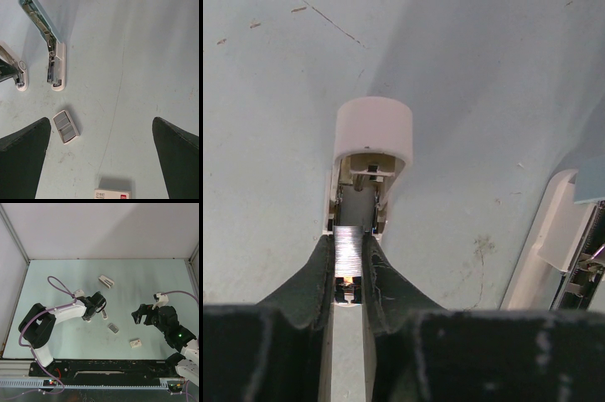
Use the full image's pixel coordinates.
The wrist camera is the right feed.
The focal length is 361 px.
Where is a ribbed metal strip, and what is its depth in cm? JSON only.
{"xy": [350, 260], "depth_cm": 14.2}
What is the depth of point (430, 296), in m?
0.183
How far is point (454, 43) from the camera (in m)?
0.155
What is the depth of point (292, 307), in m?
0.077
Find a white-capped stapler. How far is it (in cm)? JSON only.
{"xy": [372, 129], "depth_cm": 10.0}
